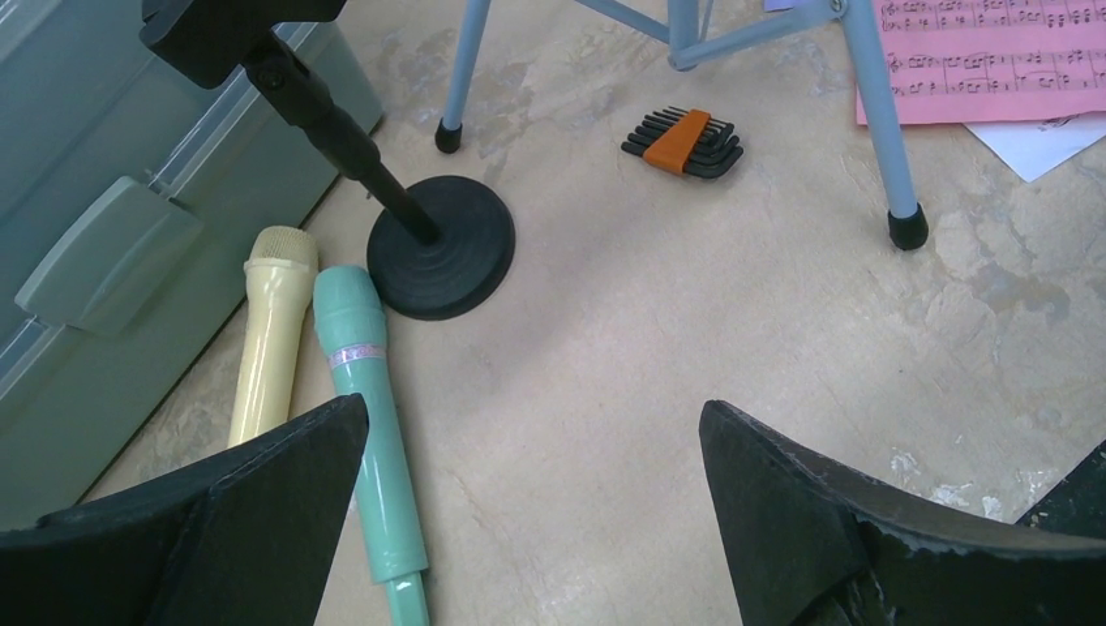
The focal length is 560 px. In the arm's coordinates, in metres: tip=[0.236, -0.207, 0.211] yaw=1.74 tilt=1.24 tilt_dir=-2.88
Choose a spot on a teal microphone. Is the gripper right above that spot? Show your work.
Teal microphone: pixel (351, 331)
Going straight down, the gripper lands at: (630, 483)
Offset right in the image ≈ -0.169 m
Offset up in the image ≈ 0.092 m
Image right, in the arm's axes = (cos(yaw), sin(yaw)) = (cos(1.74), sin(1.74)) = (-0.168, 0.986)
Image up, in the arm's axes = (-sin(yaw), cos(yaw)) = (-0.986, -0.168)
Move = offset right * image right + offset up * image up = -0.169 * (-0.168, 0.986) + 0.092 * (-0.986, -0.168) = (-0.062, -0.182) m
New position = tip + move = (0.236, -0.207) + (-0.062, -0.182) = (0.174, -0.389) m
Length of the move = sqrt((-0.062)^2 + (-0.182)^2) = 0.192 m
Lined up (within 0.02 m)? 0.192 >= 0.02, so no
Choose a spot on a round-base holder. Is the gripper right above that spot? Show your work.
Round-base holder: pixel (436, 279)
Going straight down, the gripper lands at: (630, 483)
Offset right in the image ≈ -0.123 m
Offset up in the image ≈ 0.134 m
Image right, in the arm's axes = (cos(yaw), sin(yaw)) = (cos(1.74), sin(1.74)) = (-0.168, 0.986)
Image up, in the arm's axes = (-sin(yaw), cos(yaw)) = (-0.986, -0.168)
Move = offset right * image right + offset up * image up = -0.123 * (-0.168, 0.986) + 0.134 * (-0.986, -0.168) = (-0.111, -0.144) m
New position = tip + move = (0.236, -0.207) + (-0.111, -0.144) = (0.125, -0.351) m
Length of the move = sqrt((-0.111)^2 + (-0.144)^2) = 0.182 m
Lined up (within 0.02 m)? 0.182 >= 0.02, so no
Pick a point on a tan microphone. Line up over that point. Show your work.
Tan microphone: pixel (282, 266)
Going straight down, the gripper lands at: (630, 483)
Offset right in the image ≈ -0.226 m
Offset up in the image ≈ 0.141 m
Image right, in the arm's axes = (cos(yaw), sin(yaw)) = (cos(1.74), sin(1.74)) = (-0.168, 0.986)
Image up, in the arm's axes = (-sin(yaw), cos(yaw)) = (-0.986, -0.168)
Move = offset right * image right + offset up * image up = -0.226 * (-0.168, 0.986) + 0.141 * (-0.986, -0.168) = (-0.101, -0.247) m
New position = tip + move = (0.236, -0.207) + (-0.101, -0.247) = (0.135, -0.454) m
Length of the move = sqrt((-0.101)^2 + (-0.247)^2) = 0.267 m
Lined up already (within 0.02 m)? 0.267 >= 0.02, so no
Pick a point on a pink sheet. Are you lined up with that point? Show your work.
Pink sheet: pixel (993, 59)
Going straight down, the gripper lands at: (630, 483)
Offset right in the image ≈ 0.245 m
Offset up in the image ≈ 0.254 m
Image right, in the arm's axes = (cos(yaw), sin(yaw)) = (cos(1.74), sin(1.74)) = (-0.168, 0.986)
Image up, in the arm's axes = (-sin(yaw), cos(yaw)) = (-0.986, -0.168)
Move = offset right * image right + offset up * image up = 0.245 * (-0.168, 0.986) + 0.254 * (-0.986, -0.168) = (-0.292, 0.199) m
New position = tip + move = (0.236, -0.207) + (-0.292, 0.199) = (-0.056, -0.008) m
Length of the move = sqrt((-0.292)^2 + 0.199^2) = 0.353 m
Lined up (within 0.02 m)? 0.353 >= 0.02, so no
